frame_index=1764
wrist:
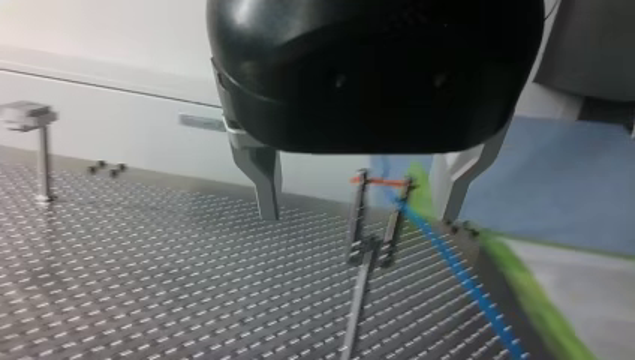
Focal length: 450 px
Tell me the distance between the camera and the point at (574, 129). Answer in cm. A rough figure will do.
110 cm
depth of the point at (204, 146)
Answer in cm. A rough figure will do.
115 cm
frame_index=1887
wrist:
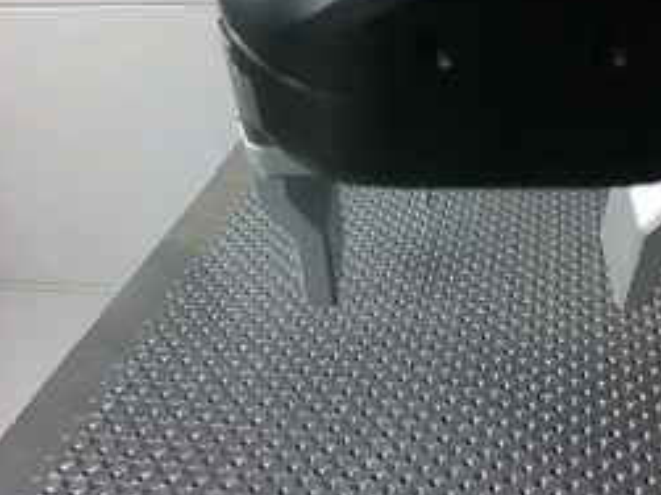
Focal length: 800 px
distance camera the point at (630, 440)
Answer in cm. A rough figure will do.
54 cm
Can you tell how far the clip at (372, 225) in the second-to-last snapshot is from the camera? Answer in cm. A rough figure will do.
64 cm
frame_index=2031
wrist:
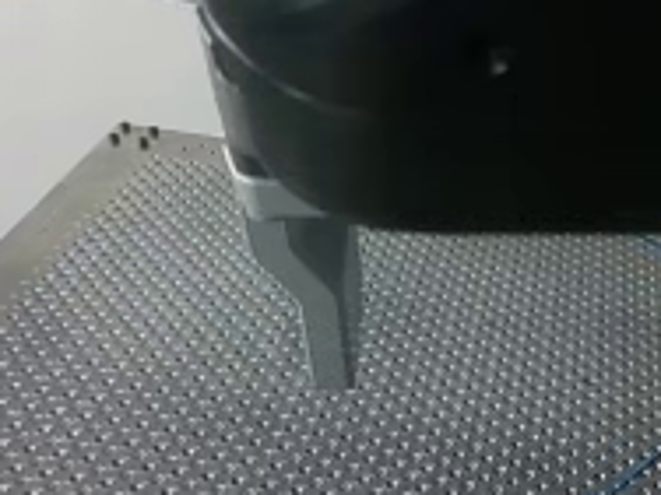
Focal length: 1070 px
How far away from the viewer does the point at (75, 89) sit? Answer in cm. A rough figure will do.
172 cm
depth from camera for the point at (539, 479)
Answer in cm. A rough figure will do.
71 cm
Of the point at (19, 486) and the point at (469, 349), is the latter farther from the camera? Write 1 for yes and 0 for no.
1
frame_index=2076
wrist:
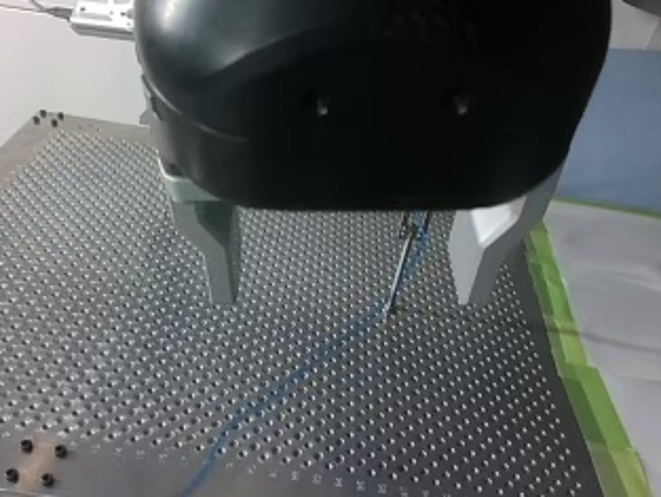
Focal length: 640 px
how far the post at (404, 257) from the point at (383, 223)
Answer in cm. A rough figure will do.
22 cm
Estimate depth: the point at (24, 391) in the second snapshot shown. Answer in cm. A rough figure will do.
178 cm
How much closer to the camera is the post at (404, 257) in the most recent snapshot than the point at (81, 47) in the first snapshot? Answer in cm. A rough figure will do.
55 cm
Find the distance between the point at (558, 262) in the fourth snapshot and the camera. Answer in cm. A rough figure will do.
95 cm
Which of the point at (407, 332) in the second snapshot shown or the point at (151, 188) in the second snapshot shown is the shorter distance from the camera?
The point at (407, 332) in the second snapshot shown
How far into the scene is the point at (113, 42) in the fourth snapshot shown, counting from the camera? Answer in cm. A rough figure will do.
148 cm
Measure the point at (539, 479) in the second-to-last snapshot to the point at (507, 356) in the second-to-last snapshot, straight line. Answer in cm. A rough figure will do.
14 cm
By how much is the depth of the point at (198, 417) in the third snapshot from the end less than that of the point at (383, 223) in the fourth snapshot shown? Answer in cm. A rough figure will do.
36 cm
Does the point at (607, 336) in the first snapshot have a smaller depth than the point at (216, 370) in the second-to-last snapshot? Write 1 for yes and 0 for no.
1
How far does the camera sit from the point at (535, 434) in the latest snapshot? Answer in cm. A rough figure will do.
66 cm
